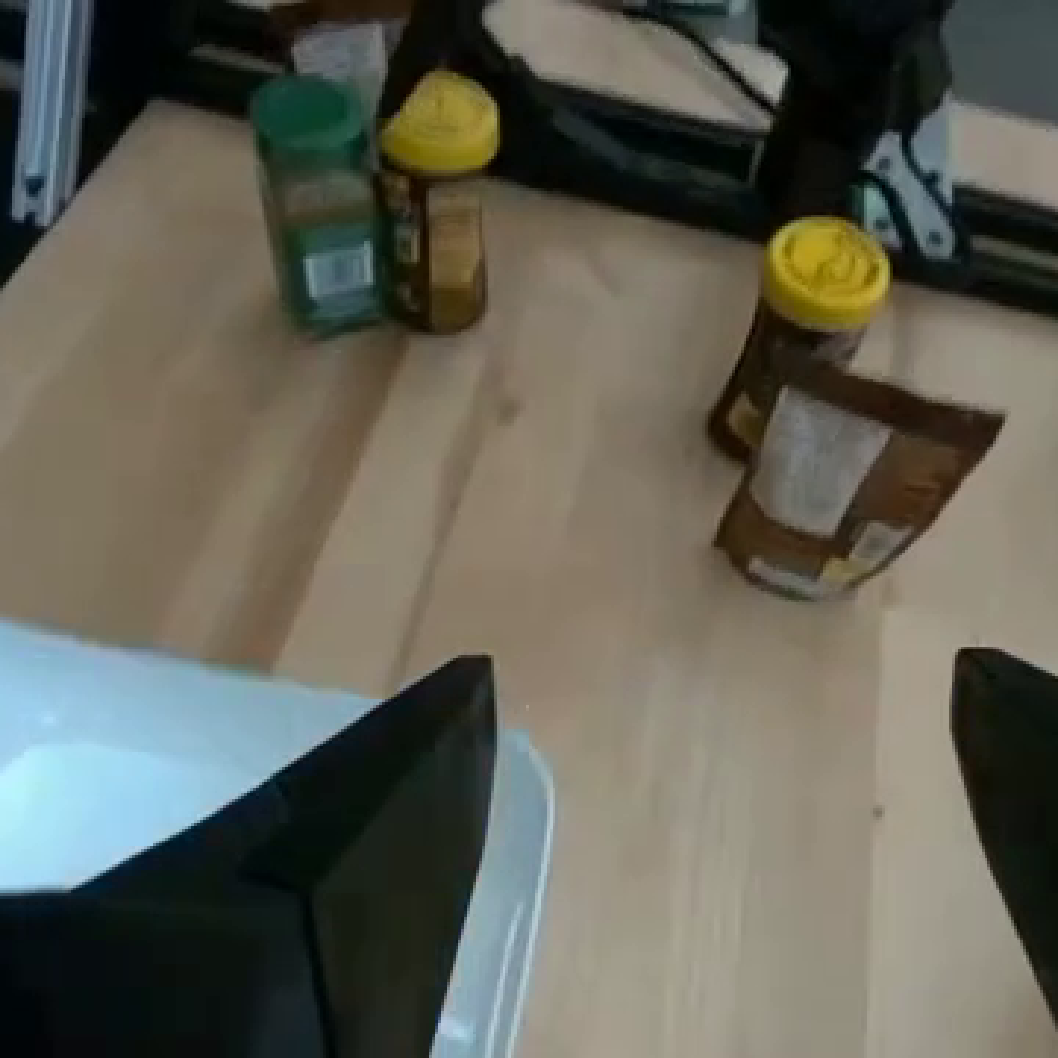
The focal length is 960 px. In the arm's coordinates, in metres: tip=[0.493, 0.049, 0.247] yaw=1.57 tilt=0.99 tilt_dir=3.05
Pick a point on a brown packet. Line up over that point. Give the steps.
Brown packet: pixel (868, 456)
Going straight down, the gripper lands at: (566, 1030)
Gap right in the picture: about 0.091 m
Gap up in the picture: about 0.168 m
Picture right, in the arm's axes = (cos(yaw), sin(yaw)) = (cos(1.57), sin(1.57)) = (0.001, 1.000)
Picture up, in the arm's axes = (-sin(yaw), cos(yaw)) = (-1.000, 0.001)
Move = gap right * picture right + gap up * picture up = 0.091 * (0.001, 1.000) + 0.168 * (-1.000, 0.001) = (-0.168, 0.091) m
Target = tip + move = (0.493, 0.049) + (-0.168, 0.091) = (0.325, 0.140) m
Distance to move = sqrt((-0.168)^2 + 0.091^2) = 0.191 m
Lined up before the move (within 0.02 m)? 0.191 >= 0.02, so no
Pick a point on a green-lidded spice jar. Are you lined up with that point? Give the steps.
Green-lidded spice jar: pixel (307, 113)
Going straight down, the gripper lands at: (566, 1030)
Gap right in the picture: about -0.120 m
Gap up in the picture: about 0.291 m
Picture right, in the arm's axes = (cos(yaw), sin(yaw)) = (cos(1.57), sin(1.57)) = (0.001, 1.000)
Picture up, in the arm's axes = (-sin(yaw), cos(yaw)) = (-1.000, 0.001)
Move = gap right * picture right + gap up * picture up = -0.120 * (0.001, 1.000) + 0.291 * (-1.000, 0.001) = (-0.291, -0.120) m
Target = tip + move = (0.493, 0.049) + (-0.291, -0.120) = (0.202, -0.071) m
Distance to move = sqrt((-0.291)^2 + (-0.120)^2) = 0.315 m
Lined up (within 0.02 m)? 0.315 >= 0.02, so no
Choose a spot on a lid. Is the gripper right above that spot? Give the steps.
Lid: pixel (442, 127)
Going straight down, the gripper lands at: (566, 1030)
Gap right in the picture: about -0.070 m
Gap up in the picture: about 0.295 m
Picture right, in the arm's axes = (cos(yaw), sin(yaw)) = (cos(1.57), sin(1.57)) = (0.001, 1.000)
Picture up, in the arm's axes = (-sin(yaw), cos(yaw)) = (-1.000, 0.001)
Move = gap right * picture right + gap up * picture up = -0.070 * (0.001, 1.000) + 0.295 * (-1.000, 0.001) = (-0.295, -0.070) m
Target = tip + move = (0.493, 0.049) + (-0.295, -0.070) = (0.198, -0.021) m
Distance to move = sqrt((-0.295)^2 + (-0.070)^2) = 0.303 m
Lined up (within 0.02 m)? 0.303 >= 0.02, so no
